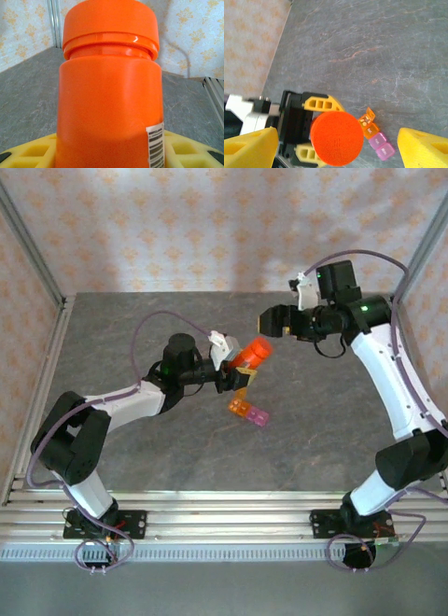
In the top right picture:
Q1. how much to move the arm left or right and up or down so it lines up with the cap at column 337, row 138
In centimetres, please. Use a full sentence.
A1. To center the cap at column 337, row 138 on the tool axis, the gripper moves 0 centimeters left and 3 centimeters down.

